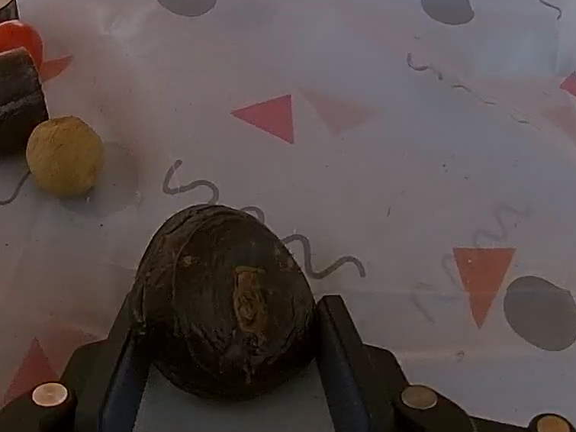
Input: Pushing it away from the image centre, which direction does the red tomato at 8,36 go: right or left?
Output: left
Input: If the red tomato at 8,36 and the dark brown avocado-like fruit at 224,304 were towed in a line straight toward the camera, would the red tomato at 8,36 be in front?
Output: no
Input: Looking through the camera, which side of the dark brown avocado-like fruit at 224,304 does the small yellow fruit at 62,146 sit on, right or left?
Output: left
Input: In the image, which direction should the dark brown avocado-like fruit at 224,304 be nudged to increase its distance from the red tomato at 8,36, right or left?
Output: right
Input: If a point cloud filter discards everything nearer than a cutoff distance, which of the dark brown avocado-like fruit at 224,304 or the red tomato at 8,36 could survive while the other is cut?
Output: the red tomato
Input: If detections are sorted by top-left-origin y in ascending order, which comes first, the small yellow fruit at 62,146 or the dark brown avocado-like fruit at 224,304?
Output: the small yellow fruit
